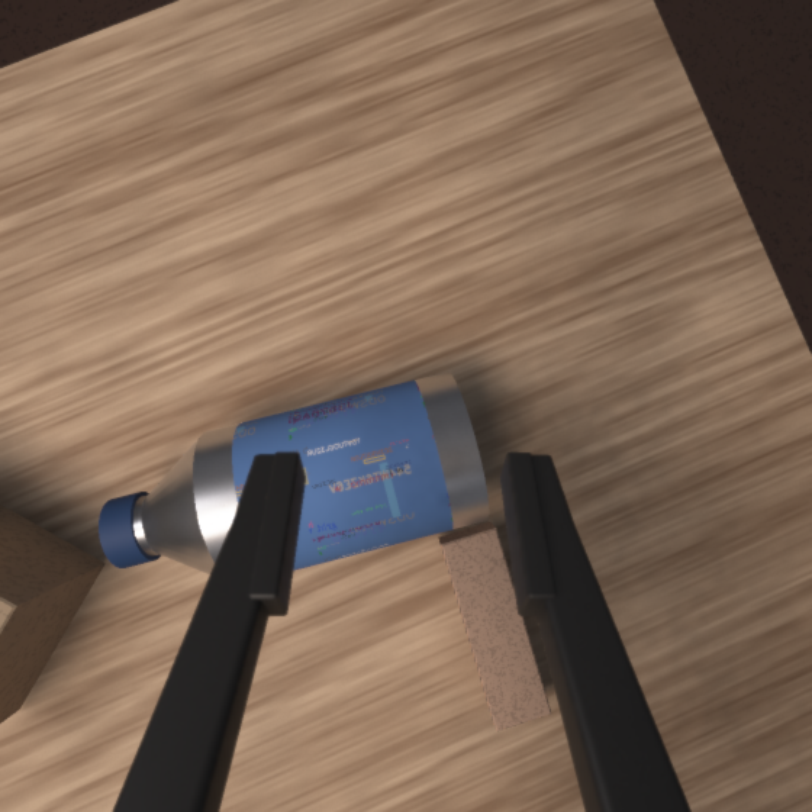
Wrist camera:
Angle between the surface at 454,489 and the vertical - 67 deg
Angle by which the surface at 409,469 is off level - 2 deg
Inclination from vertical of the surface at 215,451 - 45 deg
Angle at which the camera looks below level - 87 deg
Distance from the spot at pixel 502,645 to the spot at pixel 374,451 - 5 in
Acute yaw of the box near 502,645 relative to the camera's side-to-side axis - 73 deg
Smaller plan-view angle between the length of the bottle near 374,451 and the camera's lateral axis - 14 deg
